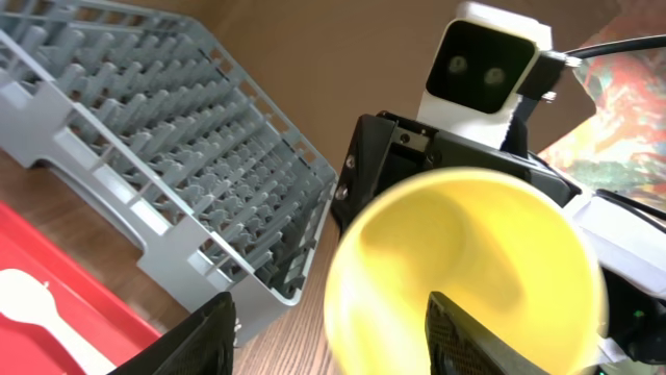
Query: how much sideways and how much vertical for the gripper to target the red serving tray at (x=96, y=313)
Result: The offset is 230 mm left and 179 mm down.
